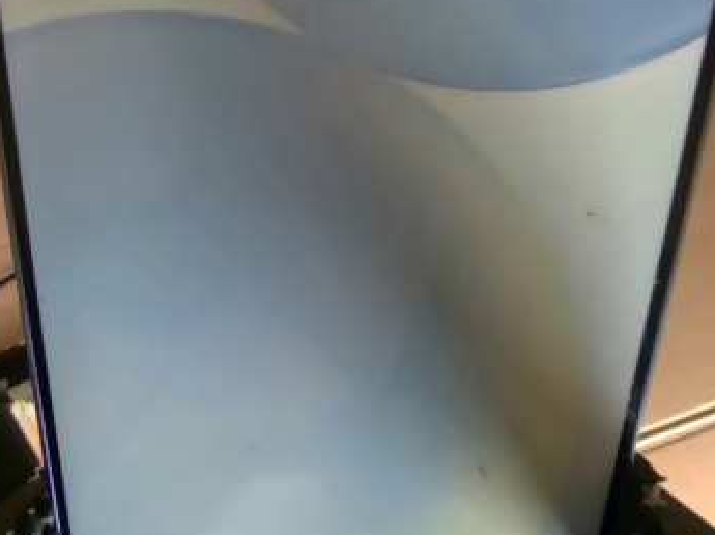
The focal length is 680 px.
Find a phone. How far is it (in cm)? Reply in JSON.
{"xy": [347, 318], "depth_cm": 7.9}
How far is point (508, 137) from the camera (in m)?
0.071
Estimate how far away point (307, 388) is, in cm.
8.2
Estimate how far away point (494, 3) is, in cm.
6.6
